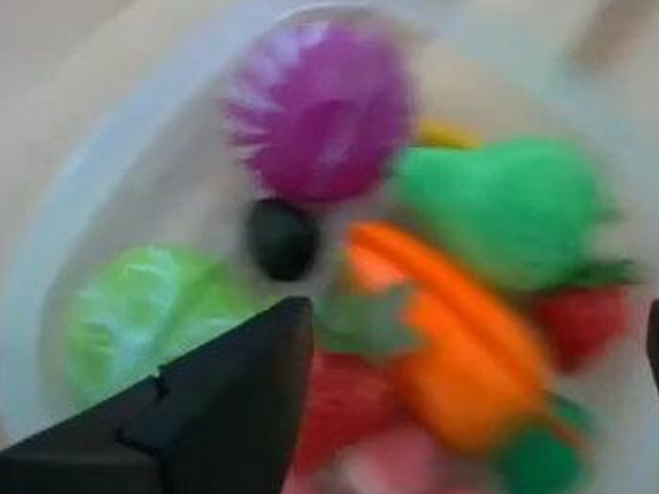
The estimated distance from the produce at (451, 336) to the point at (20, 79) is 16.2 cm.
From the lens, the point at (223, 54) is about 22.7 cm away.
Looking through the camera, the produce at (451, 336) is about 16.2 cm away.
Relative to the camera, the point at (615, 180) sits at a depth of 23.0 cm.
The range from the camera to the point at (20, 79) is 21.6 cm.
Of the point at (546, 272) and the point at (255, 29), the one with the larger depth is the point at (255, 29).
